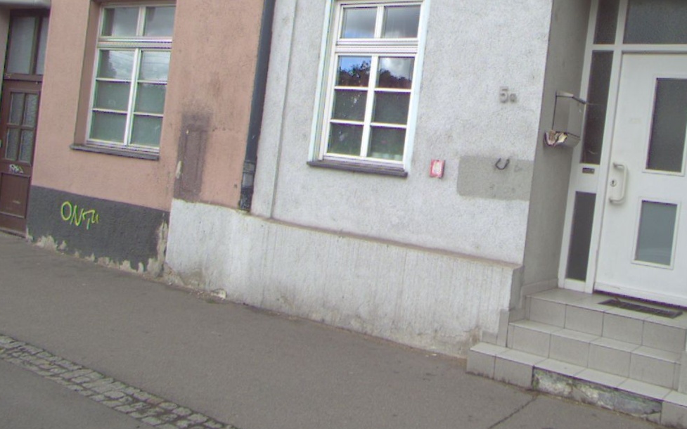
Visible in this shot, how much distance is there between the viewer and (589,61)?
20.1ft

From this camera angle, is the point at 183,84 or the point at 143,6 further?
the point at 143,6

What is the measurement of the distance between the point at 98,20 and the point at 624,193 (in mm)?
6751

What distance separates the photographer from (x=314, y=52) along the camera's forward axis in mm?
6967

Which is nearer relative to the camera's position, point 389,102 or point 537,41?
point 537,41

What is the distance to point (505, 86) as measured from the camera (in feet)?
18.7

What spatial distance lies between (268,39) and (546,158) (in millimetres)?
3145

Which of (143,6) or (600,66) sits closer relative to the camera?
(600,66)

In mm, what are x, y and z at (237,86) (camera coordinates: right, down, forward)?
(-1100, -1296, 7430)

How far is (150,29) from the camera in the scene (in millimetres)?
8566

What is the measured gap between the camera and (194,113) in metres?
7.82

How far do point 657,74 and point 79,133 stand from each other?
6904mm

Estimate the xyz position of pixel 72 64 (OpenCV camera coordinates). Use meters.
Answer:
(-3.39, -1.83, 9.12)

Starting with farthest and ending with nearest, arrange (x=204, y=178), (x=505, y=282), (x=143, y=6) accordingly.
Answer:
(x=143, y=6) > (x=204, y=178) > (x=505, y=282)

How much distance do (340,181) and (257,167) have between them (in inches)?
41.4

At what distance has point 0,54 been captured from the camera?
10366 mm

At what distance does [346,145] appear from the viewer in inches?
272

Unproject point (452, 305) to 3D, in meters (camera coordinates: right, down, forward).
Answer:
(0.91, 0.73, 5.72)

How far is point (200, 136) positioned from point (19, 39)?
4242 millimetres

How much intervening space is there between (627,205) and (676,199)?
16.5 inches

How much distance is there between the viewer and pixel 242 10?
293 inches

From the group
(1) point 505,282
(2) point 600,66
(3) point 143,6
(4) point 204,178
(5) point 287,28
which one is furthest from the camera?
(3) point 143,6

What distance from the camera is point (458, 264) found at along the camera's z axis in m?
5.73
